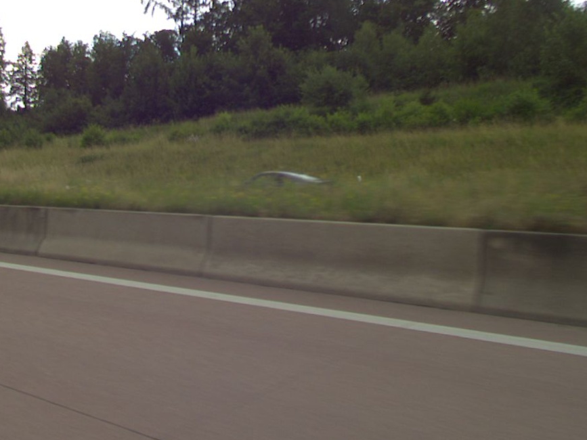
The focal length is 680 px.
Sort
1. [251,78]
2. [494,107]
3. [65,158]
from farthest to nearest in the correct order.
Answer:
[251,78], [65,158], [494,107]

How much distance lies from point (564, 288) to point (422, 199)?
203 cm

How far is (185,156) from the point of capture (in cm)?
4451

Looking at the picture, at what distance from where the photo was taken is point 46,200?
37.5ft

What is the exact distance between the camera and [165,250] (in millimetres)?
9570

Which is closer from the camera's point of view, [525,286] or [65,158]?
[525,286]

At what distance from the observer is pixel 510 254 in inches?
289

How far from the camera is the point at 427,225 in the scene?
315 inches

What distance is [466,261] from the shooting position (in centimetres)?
758

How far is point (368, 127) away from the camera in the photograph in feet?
140

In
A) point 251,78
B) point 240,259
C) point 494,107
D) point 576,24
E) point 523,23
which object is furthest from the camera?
point 251,78

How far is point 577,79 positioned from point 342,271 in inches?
1672

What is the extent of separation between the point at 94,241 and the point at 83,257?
0.30 meters

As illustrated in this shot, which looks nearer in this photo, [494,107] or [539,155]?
[539,155]

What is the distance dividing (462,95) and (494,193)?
44.9m

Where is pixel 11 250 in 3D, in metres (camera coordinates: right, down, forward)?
(-4.87, 0.56, 11.16)

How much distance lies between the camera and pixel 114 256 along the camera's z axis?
998 cm

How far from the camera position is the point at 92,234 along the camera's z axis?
10.4 metres

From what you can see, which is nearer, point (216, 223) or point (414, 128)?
point (216, 223)

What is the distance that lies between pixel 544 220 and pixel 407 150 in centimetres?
3036

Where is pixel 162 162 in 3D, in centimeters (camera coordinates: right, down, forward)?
(-883, -370, 4502)

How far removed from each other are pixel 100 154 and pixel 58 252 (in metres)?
41.3

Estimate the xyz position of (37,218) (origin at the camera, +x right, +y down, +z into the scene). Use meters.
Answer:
(-4.36, 0.01, 11.04)
